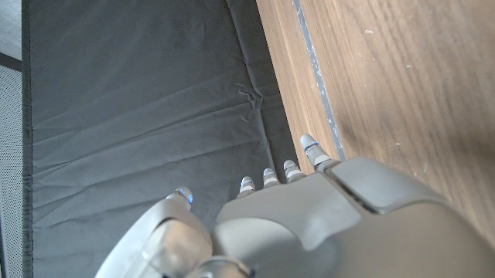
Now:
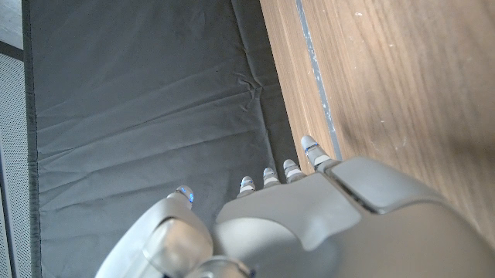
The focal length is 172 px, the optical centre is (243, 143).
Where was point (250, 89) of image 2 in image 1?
[250, 99]
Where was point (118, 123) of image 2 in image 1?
[116, 135]
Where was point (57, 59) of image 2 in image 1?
[55, 71]
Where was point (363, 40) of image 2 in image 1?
[373, 59]
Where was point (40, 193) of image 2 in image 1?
[34, 208]
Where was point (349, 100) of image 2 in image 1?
[357, 118]
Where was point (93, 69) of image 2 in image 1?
[91, 81]
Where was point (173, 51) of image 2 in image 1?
[173, 62]
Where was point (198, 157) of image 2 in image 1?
[198, 170]
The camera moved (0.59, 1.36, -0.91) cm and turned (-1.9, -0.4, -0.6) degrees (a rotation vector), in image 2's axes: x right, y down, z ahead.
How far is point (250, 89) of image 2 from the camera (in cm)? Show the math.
Match in image 1: (250, 99)
Lens distortion: small
Without the rotation = (250, 99) rotated by (1.9, 0.4, 0.6) degrees = (252, 93)
Disparity in y = 93 - 89 = 4 px, too small to triangulate
Estimated depth ~ 51.0 cm
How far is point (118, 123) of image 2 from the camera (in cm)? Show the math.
Match in image 1: (116, 135)
Lens distortion: small
Without the rotation = (116, 135) rotated by (1.9, 0.4, 0.6) degrees = (118, 128)
Disparity in y = 128 - 123 = 5 px, too small to triangulate
Estimated depth ~ 54.2 cm
